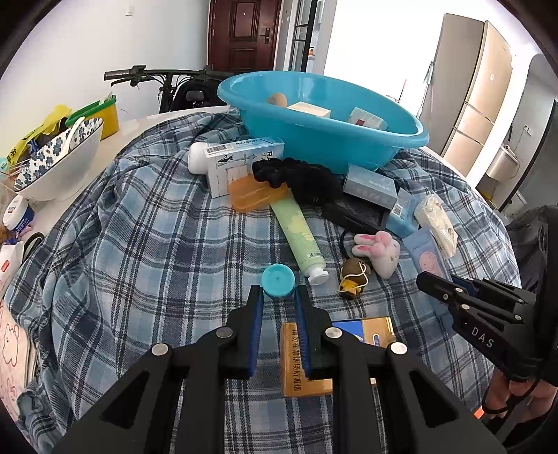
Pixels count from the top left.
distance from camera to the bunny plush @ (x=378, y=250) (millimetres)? 182 millimetres
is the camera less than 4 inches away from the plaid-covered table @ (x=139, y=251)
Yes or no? no
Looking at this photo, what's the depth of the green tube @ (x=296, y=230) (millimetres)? 197 millimetres
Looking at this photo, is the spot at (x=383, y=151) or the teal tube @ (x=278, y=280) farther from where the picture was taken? the spot at (x=383, y=151)
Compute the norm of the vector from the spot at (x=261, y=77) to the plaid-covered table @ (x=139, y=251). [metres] 0.380 metres
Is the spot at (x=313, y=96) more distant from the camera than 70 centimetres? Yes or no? no
